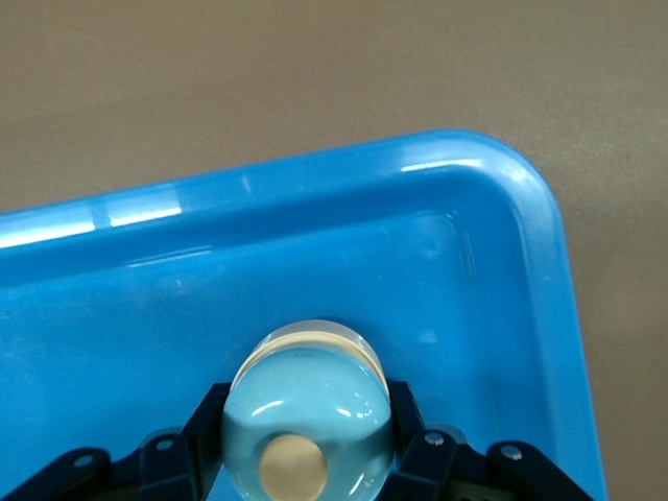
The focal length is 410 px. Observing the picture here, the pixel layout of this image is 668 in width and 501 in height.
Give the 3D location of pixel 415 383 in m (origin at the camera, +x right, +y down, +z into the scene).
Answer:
(0.031, 0.051, 0.156)

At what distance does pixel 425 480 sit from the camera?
0.290ft

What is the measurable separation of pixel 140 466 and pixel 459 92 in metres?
0.161

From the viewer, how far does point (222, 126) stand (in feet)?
0.520

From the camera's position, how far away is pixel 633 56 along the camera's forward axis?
0.151 m

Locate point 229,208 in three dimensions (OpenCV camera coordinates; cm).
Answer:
(-3.4, -1.4, 12.9)

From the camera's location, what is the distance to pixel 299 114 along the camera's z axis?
0.157 meters

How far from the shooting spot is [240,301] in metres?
0.159

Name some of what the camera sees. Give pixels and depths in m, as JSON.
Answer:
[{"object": "light blue bell", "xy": [309, 409], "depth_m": 0.124}]

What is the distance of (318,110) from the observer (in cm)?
15.7

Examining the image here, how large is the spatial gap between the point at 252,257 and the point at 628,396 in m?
0.156

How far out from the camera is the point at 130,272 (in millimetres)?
160

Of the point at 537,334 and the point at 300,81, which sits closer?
the point at 537,334

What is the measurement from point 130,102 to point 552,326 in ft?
0.571

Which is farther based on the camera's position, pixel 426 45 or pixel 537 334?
pixel 426 45

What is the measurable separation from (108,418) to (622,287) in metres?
0.210

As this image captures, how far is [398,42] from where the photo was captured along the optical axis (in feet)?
0.507
